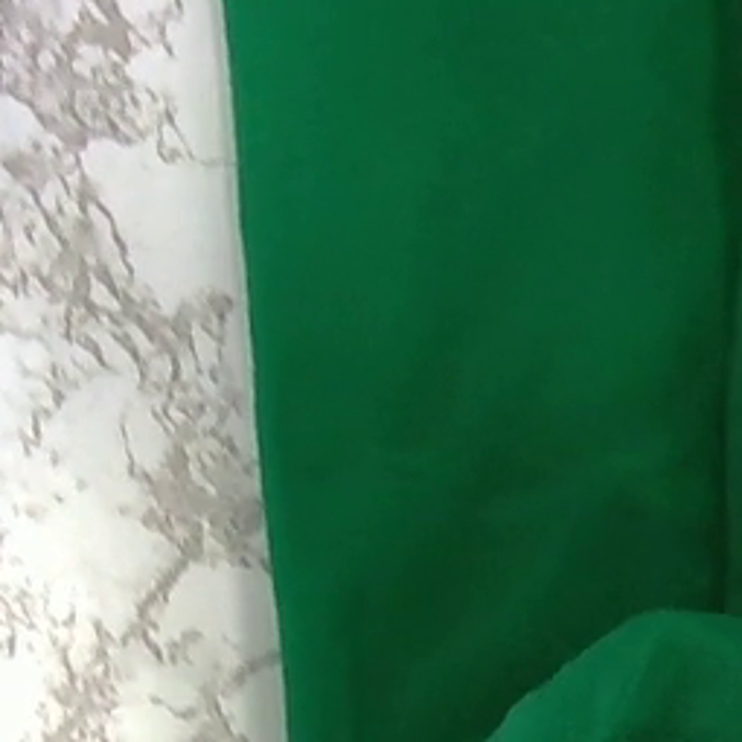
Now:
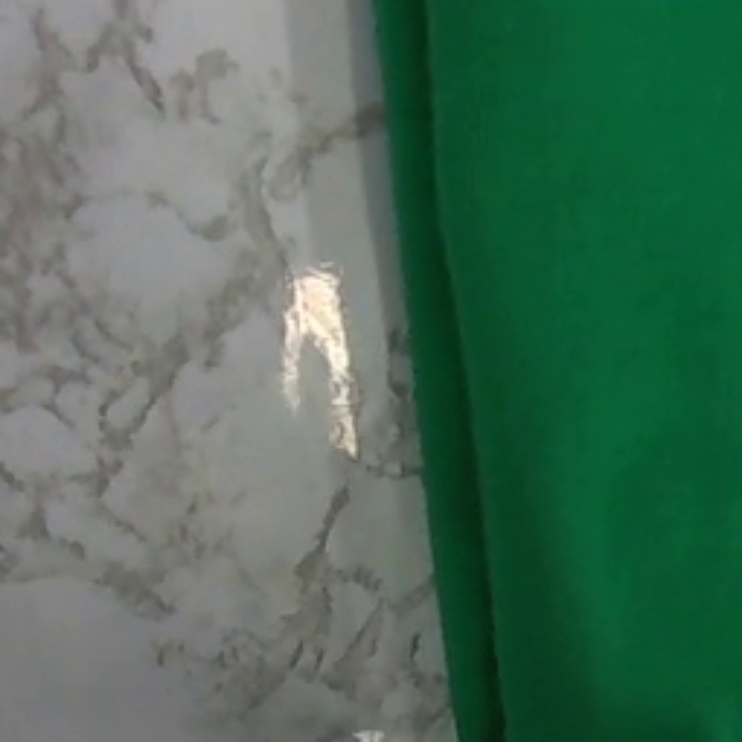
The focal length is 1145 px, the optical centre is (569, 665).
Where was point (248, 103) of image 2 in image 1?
[210, 652]
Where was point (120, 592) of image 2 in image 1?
out of view
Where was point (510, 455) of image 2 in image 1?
out of view
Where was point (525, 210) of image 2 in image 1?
[363, 712]
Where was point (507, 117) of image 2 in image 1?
[353, 666]
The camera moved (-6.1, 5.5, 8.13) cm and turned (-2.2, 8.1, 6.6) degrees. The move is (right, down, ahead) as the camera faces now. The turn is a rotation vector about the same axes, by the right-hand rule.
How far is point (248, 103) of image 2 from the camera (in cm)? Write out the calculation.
Same point in image 1: (210, 652)
Lens distortion: small
Corrected for the turn = (210, 652) rotated by (2.2, -8.1, -6.6) degrees = (21, 659)
Shift in y = 659 − 103 = 556 px
Pixels from centre = 659 − 665 = -6 px
Depth = (focal length × move down − pixels from centre × move ahead) / shift = (1145 × 5.5 − (-6) × 8.13) / 556 = (6297.5 − (-48.78)) / 556 = 6346.28 / 556 = 11.4 cm
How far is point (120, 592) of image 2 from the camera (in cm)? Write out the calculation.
Same point in image 1: out of view, so can't triangulate
Depth ≈ 12.5 cm
